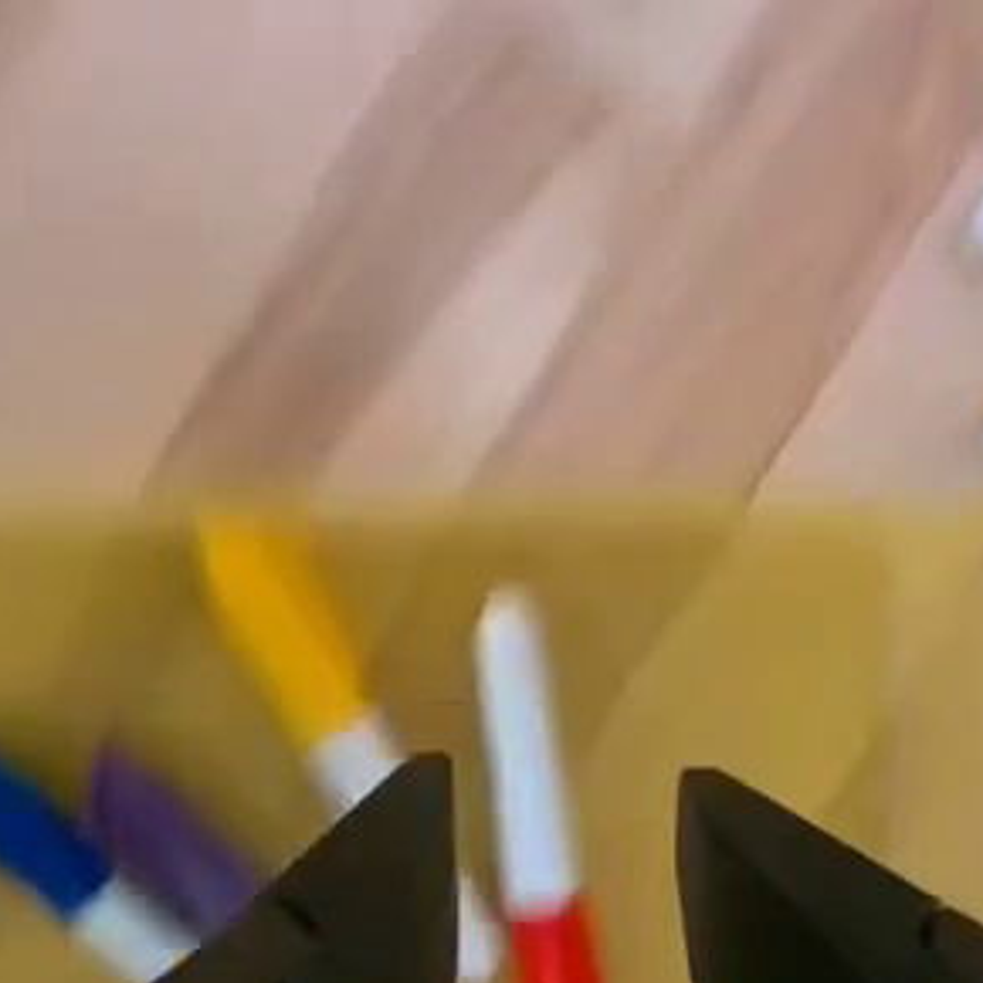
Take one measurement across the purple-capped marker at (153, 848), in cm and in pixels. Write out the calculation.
True size ~ 1.5 cm
Endpoints: (127, 876), (192, 807)
Apparent size = sqrt((192 - 127)**2 + (876 - 807)**2) = 95 px
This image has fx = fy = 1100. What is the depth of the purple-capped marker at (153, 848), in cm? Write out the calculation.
Depth = focal length * true size / apparent size = 1100 * 1.5 / 95 = 17.4 cm
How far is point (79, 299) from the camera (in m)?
0.165
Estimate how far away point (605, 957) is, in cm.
19.9
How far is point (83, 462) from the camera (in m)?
0.169
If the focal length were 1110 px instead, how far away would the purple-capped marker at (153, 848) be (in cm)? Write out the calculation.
Depth = focal length * true size / apparent size = 1110 * 1.5 / 95 = 17.5 cm
